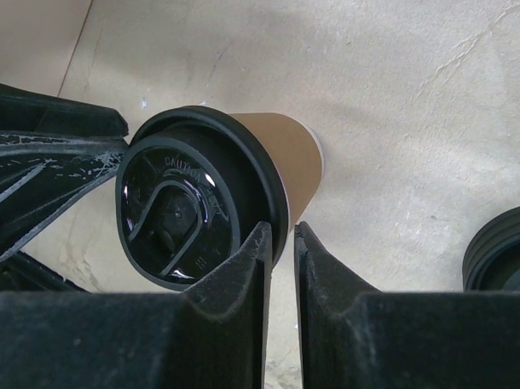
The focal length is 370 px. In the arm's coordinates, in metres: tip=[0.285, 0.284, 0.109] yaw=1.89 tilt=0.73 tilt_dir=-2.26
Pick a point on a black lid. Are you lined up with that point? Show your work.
Black lid: pixel (198, 176)
Going straight down, the gripper lands at: (350, 173)
Offset right in the image: about -0.032 m
Offset up in the image: about 0.021 m
Image right, in the arm's axes = (cos(yaw), sin(yaw)) = (cos(1.89), sin(1.89)) = (-0.314, 0.949)
Image up, in the arm's axes = (-sin(yaw), cos(yaw)) = (-0.949, -0.314)
Move = offset right * image right + offset up * image up = -0.032 * (-0.314, 0.949) + 0.021 * (-0.949, -0.314) = (-0.010, -0.037) m
New position = tip + move = (0.285, 0.284) + (-0.010, -0.037) = (0.275, 0.247) m
Distance to move = sqrt((-0.010)^2 + (-0.037)^2) = 0.038 m
Lined up (within 0.02 m)? 0.038 >= 0.02, so no
